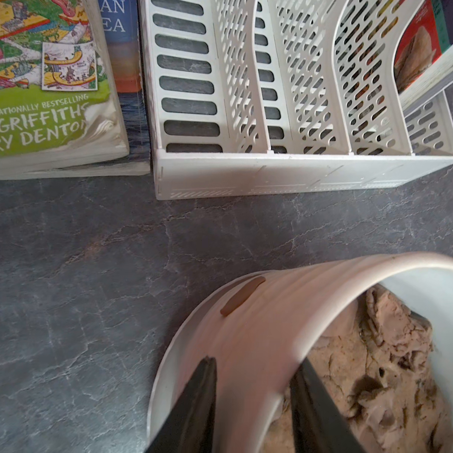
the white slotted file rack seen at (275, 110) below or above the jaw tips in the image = above
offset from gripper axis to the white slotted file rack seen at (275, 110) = right 2.6cm / up 6.4cm
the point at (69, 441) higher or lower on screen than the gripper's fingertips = lower
